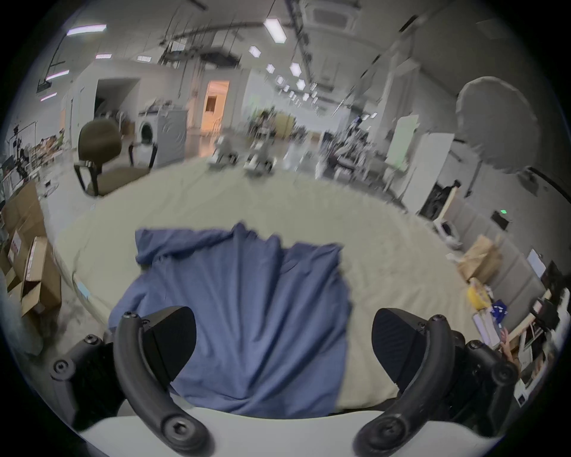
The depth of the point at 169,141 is 70in.
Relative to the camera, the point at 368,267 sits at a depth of 17in.
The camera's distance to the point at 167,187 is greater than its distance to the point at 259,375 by 14in.
